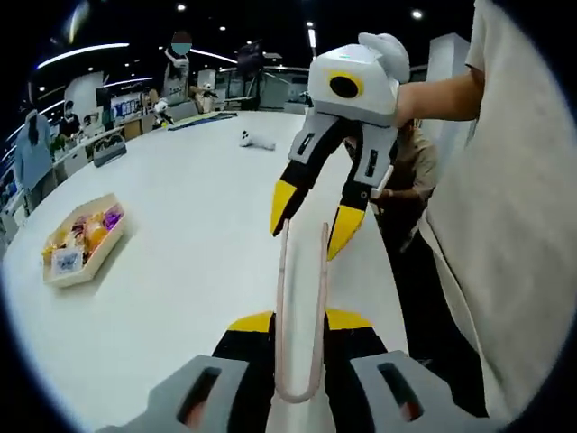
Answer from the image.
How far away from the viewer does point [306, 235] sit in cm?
about 25.3 cm

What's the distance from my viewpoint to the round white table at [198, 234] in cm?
about 22.9 cm

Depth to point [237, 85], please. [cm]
about 440.3 cm

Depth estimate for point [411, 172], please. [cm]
about 81.7 cm

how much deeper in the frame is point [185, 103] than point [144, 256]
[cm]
about 100.4 cm

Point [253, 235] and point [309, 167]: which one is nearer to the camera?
point [309, 167]

